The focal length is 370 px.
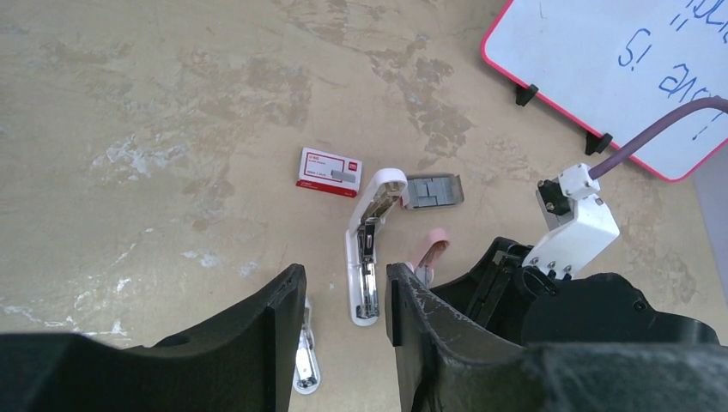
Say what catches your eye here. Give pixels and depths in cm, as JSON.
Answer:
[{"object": "red box", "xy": [329, 171], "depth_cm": 40.3}, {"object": "opened white stapler", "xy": [365, 249], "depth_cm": 37.8}]

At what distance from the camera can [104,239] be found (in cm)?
32.7

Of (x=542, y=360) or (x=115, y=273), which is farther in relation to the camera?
(x=115, y=273)

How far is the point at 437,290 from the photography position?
339 millimetres

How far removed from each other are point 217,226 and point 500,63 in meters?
0.43

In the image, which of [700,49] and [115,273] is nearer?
[115,273]

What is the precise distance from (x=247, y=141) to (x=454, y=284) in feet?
0.85

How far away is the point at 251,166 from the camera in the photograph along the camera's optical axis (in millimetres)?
389

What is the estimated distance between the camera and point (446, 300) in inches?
12.80

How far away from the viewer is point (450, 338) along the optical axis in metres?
0.08

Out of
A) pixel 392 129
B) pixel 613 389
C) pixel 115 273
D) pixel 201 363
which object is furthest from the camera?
pixel 392 129

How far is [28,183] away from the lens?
12.46 inches

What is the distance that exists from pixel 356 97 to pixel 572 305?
35.7 cm

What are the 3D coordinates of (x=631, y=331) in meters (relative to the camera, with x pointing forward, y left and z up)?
(0.154, -0.111, -0.052)

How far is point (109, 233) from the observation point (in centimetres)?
32.9

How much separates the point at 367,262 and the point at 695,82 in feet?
1.77

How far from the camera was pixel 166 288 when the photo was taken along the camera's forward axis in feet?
1.10

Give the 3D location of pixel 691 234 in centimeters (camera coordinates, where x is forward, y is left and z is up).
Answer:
(63.4, -55.9, -4.4)
